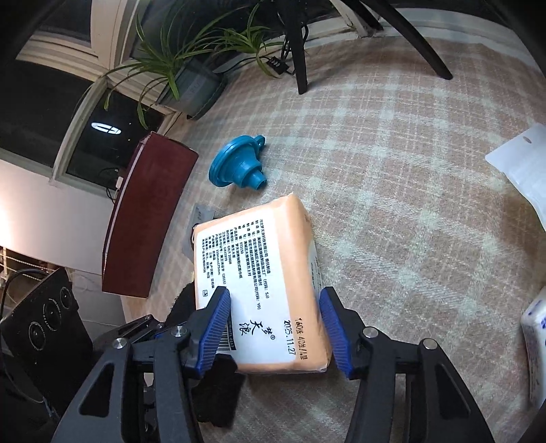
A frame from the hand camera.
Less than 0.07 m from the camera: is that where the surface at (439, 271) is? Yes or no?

no

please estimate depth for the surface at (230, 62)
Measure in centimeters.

The distance between the lens and the surface at (230, 62) is 38.3 cm.

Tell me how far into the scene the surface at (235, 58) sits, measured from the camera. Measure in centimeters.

The z-distance from the camera to the surface at (235, 58) is 36.8 cm.

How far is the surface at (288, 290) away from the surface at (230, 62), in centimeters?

Measured point to point, the surface at (288, 290) and the surface at (230, 62) are 54.8 cm apart.

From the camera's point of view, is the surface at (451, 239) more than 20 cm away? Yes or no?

no

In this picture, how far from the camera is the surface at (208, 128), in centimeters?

Looking through the camera, the surface at (208, 128) is about 36.4 cm away.

